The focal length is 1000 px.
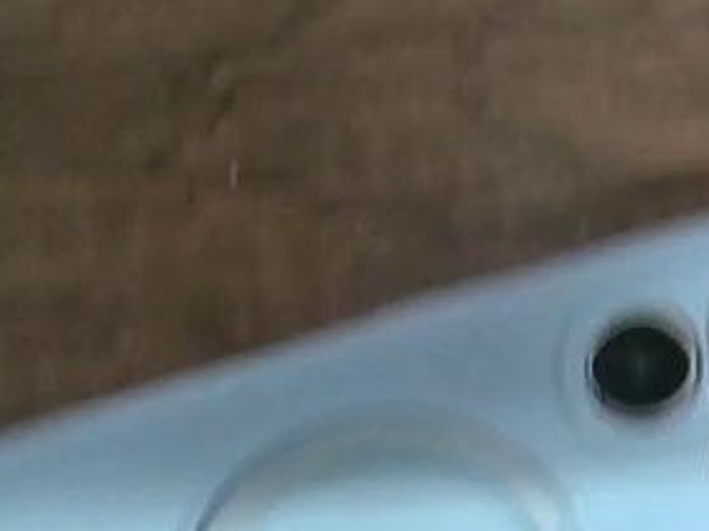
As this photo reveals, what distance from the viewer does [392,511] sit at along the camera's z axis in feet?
0.430

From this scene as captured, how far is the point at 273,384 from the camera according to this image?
12.9cm

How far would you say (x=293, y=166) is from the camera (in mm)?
140

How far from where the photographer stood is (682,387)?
0.132m

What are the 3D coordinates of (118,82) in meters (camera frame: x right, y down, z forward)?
(-0.031, -0.024, 0.138)

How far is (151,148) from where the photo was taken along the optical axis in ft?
0.455

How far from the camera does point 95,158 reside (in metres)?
0.138

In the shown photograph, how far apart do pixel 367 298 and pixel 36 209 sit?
0.151 feet

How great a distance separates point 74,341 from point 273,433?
0.103 ft

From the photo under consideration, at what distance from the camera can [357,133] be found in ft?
0.460

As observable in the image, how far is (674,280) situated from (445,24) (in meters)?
0.047

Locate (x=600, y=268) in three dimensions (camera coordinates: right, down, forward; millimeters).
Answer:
(33, 0, 130)

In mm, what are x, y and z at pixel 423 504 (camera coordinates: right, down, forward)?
(9, 32, 131)

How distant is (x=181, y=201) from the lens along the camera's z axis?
139mm

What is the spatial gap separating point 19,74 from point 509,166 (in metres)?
0.067

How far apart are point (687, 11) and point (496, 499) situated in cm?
7.5

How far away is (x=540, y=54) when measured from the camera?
0.462 ft

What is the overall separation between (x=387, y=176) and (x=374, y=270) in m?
0.013
